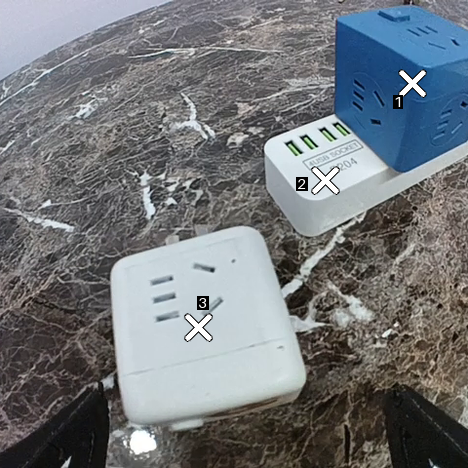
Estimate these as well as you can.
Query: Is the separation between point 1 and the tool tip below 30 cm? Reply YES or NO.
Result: YES
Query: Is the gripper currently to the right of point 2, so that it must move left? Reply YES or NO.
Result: NO
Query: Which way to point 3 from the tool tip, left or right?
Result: left
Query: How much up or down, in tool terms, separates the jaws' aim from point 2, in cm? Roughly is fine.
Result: up 5 cm
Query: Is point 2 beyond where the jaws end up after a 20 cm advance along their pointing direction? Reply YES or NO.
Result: NO
